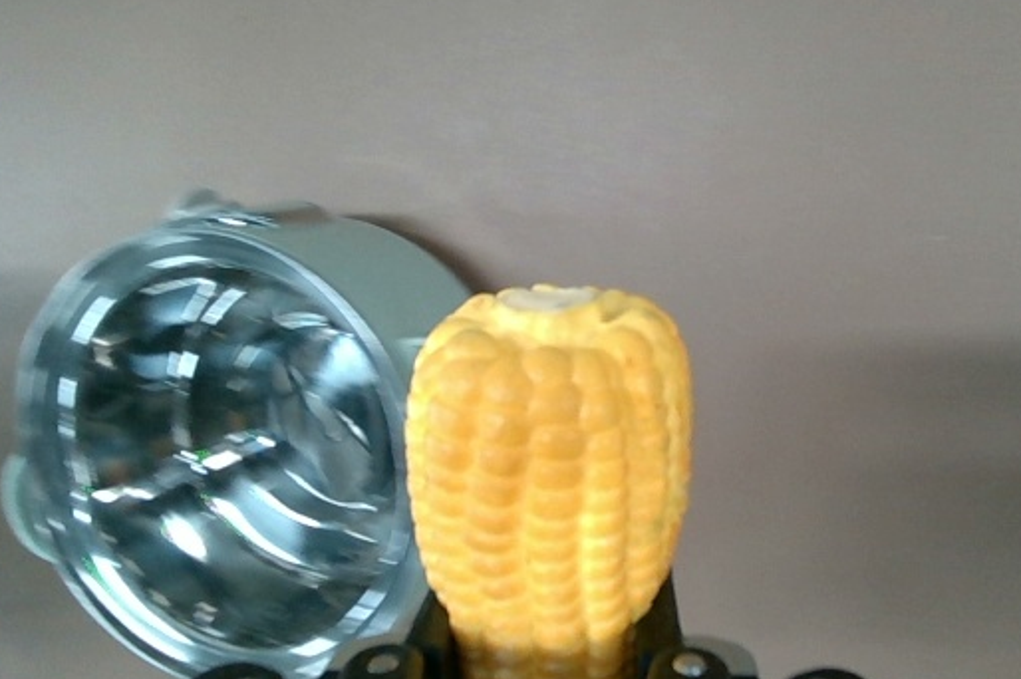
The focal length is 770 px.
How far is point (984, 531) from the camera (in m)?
0.419
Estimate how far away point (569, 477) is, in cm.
11.7
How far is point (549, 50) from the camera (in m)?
0.443
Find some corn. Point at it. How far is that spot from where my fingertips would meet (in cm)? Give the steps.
Where the fingertips would meet: pixel (560, 606), depth ≈ 16.4 cm
Corn: pixel (551, 404), depth ≈ 11.6 cm
Forward = object depth - fingertip depth = 11.6 - 16.4 = -4.8 cm
Right of the fingertips ≈ 0.2 cm
Down from the fingertips ≈ -4.8 cm
Distance = √(forward² + right² + down²) = √((-4.8)² + 0.2² + (-4.8)²) = 6.8 cm
